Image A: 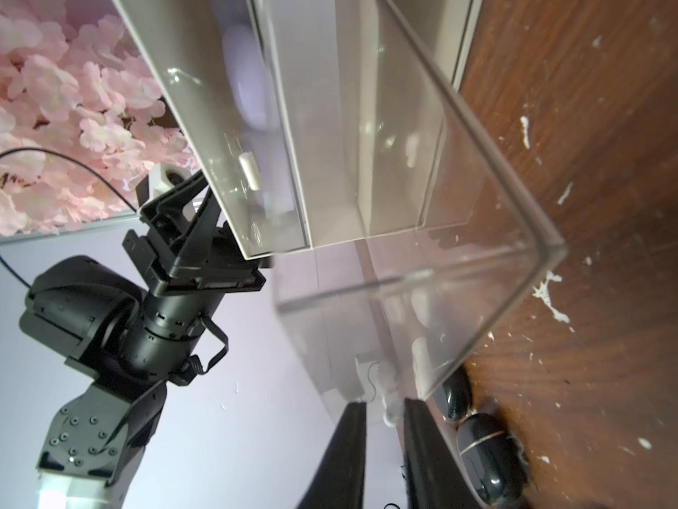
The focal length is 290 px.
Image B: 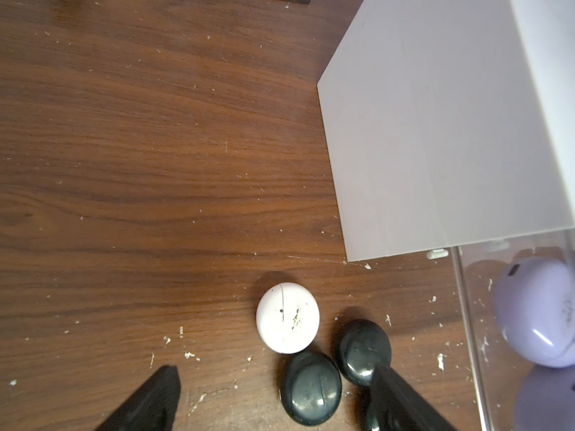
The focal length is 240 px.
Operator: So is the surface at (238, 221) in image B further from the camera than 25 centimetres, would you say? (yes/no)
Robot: no
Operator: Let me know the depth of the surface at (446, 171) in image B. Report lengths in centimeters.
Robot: approx. 13.2 centimetres
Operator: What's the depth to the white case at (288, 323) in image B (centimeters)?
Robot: approx. 17.5 centimetres
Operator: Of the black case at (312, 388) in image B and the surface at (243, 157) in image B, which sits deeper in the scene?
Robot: the surface at (243, 157) in image B
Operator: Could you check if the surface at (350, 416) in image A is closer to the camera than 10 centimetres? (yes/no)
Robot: yes
